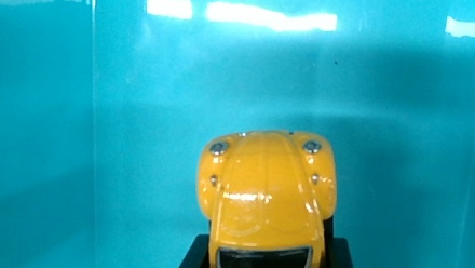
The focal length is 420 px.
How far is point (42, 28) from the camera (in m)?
0.197
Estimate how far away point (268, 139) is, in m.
0.146
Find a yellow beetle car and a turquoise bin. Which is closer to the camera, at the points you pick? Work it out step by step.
Yellow beetle car: at (266, 182), depth ≈ 13.3 cm
Turquoise bin: at (426, 10), depth ≈ 22.3 cm
Depths: 13.3 < 22.3
Closer to the camera: yellow beetle car
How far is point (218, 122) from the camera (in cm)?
24.1
